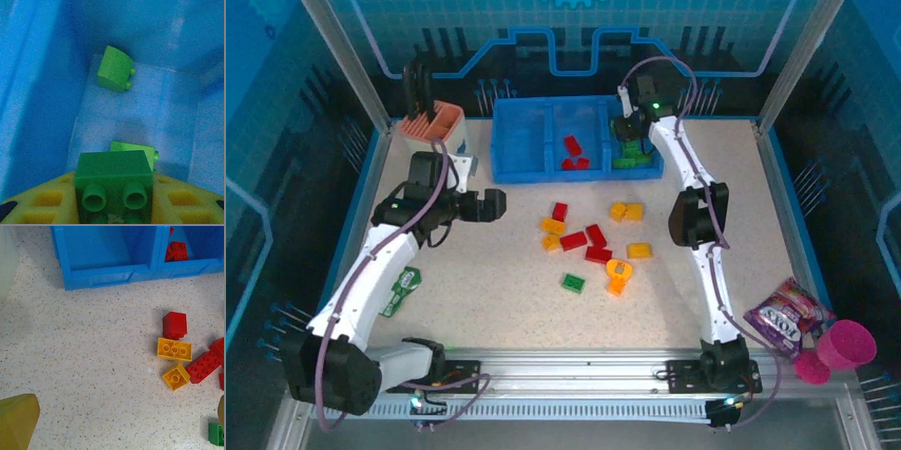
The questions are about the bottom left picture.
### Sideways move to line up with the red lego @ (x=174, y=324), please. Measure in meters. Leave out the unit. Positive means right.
0.080

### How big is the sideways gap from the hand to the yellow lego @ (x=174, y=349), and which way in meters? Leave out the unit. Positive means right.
0.081

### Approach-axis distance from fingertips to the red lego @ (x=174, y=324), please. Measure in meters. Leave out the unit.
0.224

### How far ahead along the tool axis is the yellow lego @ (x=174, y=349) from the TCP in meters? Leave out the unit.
0.208

